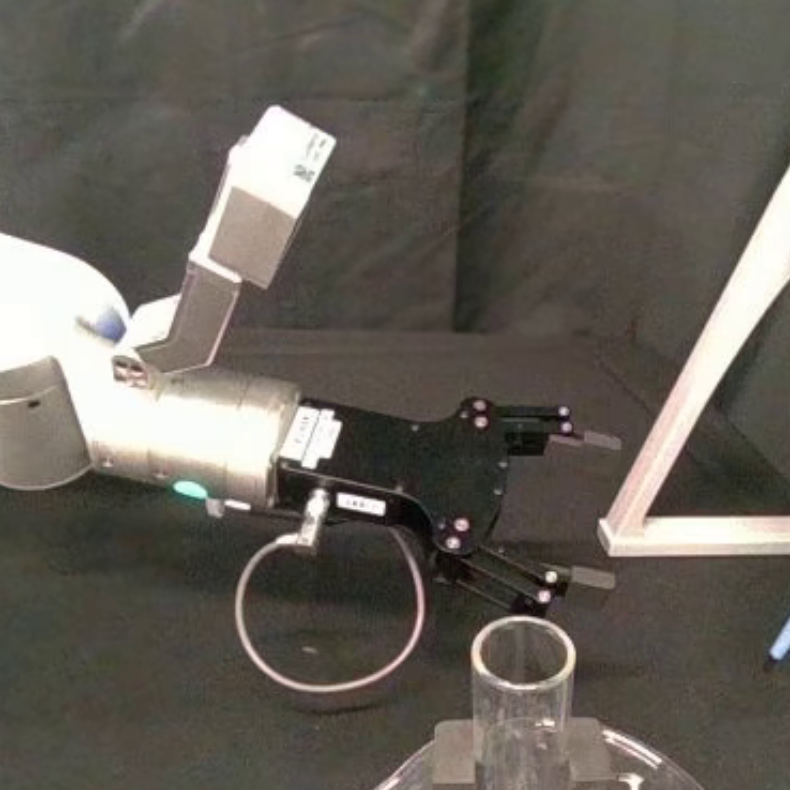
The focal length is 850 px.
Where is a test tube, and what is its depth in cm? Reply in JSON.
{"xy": [521, 656], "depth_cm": 14.6}
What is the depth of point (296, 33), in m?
0.652
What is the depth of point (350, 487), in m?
0.356
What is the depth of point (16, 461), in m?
0.363
